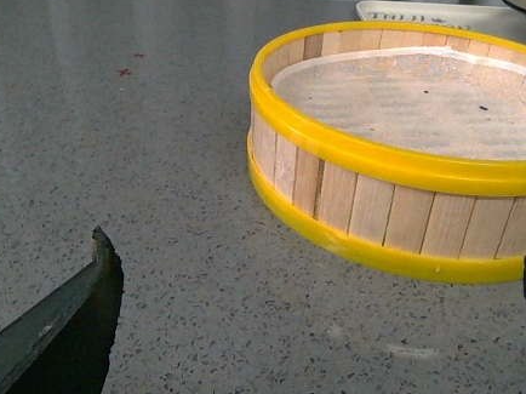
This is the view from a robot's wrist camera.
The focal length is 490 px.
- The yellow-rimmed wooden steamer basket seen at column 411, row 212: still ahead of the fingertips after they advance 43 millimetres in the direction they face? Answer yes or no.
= Yes.
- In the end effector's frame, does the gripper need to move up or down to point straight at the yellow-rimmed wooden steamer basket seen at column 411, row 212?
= Down.
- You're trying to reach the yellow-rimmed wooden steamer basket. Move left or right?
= right
